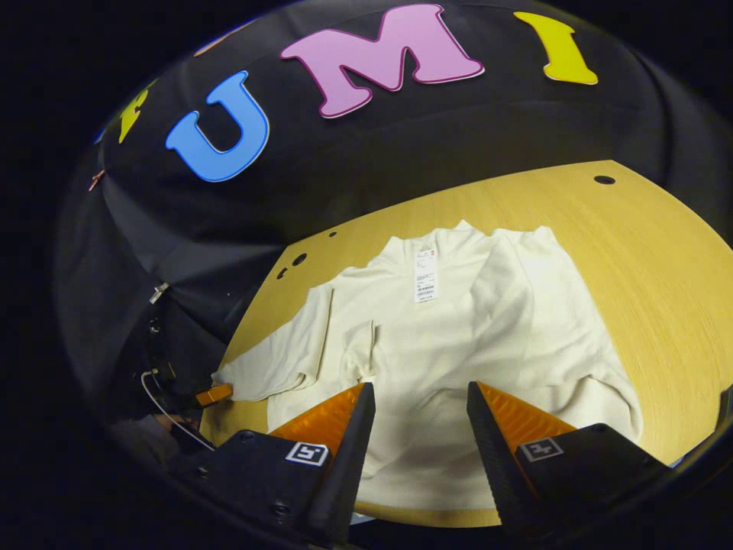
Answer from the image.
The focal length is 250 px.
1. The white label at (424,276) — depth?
Roughly 15.5 inches
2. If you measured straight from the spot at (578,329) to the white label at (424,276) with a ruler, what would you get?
Roughly 10.0 inches
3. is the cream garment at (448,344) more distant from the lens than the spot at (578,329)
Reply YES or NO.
YES
